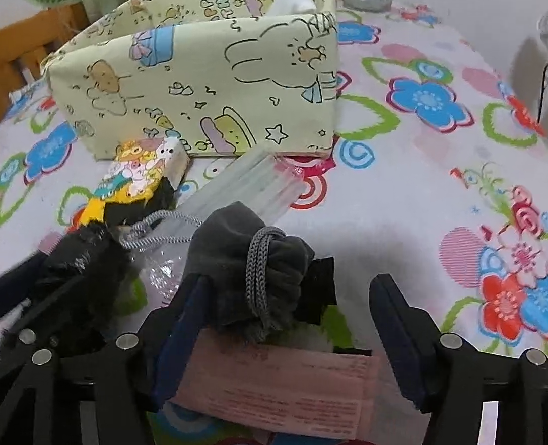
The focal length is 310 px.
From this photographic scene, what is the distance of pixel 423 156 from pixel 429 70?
140 millimetres

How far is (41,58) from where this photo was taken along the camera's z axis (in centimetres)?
52.6

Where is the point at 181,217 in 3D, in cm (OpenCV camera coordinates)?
(-5.0, -0.2, 16.3)

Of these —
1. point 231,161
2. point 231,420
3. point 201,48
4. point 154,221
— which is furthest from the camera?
point 231,161

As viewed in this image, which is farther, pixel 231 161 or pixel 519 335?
pixel 231 161

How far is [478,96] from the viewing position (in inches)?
9.15

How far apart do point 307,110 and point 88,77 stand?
0.136 m

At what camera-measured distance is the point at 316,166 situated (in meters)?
0.196

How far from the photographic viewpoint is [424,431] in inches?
4.05

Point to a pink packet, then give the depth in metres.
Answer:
(284, 389), 0.117 metres

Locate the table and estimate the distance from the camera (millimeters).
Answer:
(465, 208), 165 millimeters

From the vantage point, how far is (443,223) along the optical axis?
0.162m

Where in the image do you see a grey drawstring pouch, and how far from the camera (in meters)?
(249, 262), 0.116 meters

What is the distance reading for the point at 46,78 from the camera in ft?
0.484

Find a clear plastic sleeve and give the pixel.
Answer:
(249, 183)

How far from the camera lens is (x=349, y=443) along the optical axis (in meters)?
0.106

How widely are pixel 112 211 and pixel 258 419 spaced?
132mm

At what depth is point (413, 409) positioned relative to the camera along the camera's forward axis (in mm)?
110

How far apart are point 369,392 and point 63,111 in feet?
0.822

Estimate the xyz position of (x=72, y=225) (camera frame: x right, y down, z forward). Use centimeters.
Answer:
(-14.6, 0.5, 19.1)

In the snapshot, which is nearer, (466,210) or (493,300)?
(493,300)
